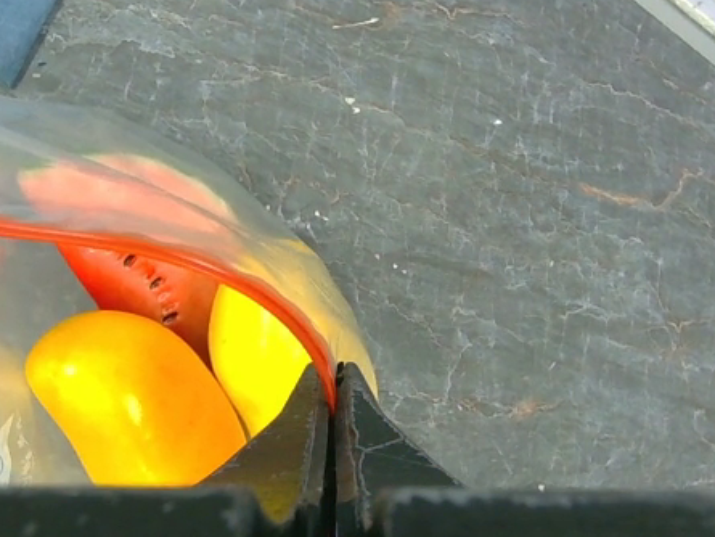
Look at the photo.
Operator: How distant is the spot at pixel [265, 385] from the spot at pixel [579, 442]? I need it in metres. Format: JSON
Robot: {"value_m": 0.278}
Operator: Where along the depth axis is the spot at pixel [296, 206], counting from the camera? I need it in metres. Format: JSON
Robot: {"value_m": 0.390}
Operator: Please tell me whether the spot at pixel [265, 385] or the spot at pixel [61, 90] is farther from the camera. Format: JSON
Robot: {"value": "spot at pixel [61, 90]"}
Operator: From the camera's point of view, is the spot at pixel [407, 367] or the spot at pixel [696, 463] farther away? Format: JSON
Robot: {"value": "spot at pixel [696, 463]"}
